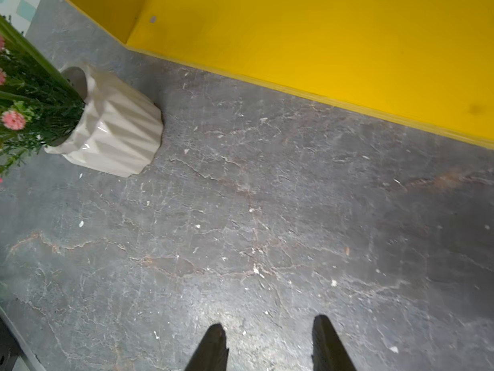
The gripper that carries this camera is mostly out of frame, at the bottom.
How far are the gripper fingertips from the white pot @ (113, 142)?
(1) 6.4 cm
(2) 12.2 cm
(3) 3.4 cm
(4) 23.2 cm
-> (4) 23.2 cm
